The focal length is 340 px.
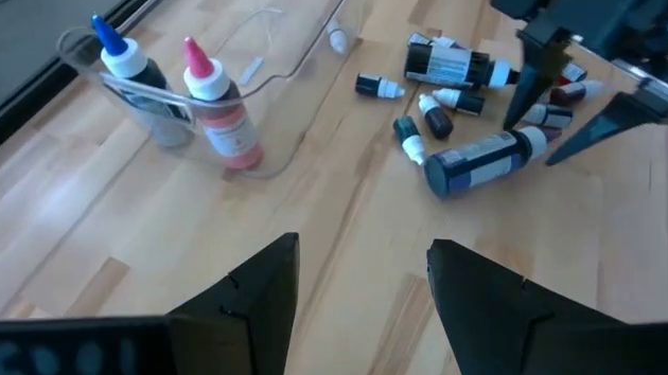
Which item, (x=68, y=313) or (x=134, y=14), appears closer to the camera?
(x=68, y=313)

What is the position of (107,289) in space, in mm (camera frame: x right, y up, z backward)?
(-173, -78, -261)

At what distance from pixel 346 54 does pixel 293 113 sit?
0.327 ft

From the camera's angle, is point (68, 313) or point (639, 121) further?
point (68, 313)

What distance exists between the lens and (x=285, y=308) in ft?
0.276

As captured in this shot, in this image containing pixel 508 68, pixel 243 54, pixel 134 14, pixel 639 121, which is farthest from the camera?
pixel 134 14

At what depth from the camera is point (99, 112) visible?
1.163 feet

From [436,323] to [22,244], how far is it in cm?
33.7

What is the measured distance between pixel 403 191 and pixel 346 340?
12.6 cm

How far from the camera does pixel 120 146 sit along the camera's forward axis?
33.0cm

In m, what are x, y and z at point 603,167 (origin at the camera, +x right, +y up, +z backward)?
(0.231, 0.017, -0.289)

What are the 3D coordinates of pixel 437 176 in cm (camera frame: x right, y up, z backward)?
(8.1, 0.9, -26.7)

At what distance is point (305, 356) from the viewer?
0.757ft

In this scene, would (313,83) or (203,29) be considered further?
(203,29)

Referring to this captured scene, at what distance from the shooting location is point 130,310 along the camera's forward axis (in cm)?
25.2

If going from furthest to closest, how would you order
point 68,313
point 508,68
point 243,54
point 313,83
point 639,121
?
1. point 243,54
2. point 313,83
3. point 508,68
4. point 68,313
5. point 639,121

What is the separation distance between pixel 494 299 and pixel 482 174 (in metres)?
0.213

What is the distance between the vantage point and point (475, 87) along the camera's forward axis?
1.075ft

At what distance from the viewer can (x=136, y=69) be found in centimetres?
25.1

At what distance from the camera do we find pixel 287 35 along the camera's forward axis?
0.399 metres

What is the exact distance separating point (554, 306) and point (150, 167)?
1.085ft

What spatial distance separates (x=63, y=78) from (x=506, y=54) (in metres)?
0.483

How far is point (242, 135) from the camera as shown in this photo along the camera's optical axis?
0.271 m
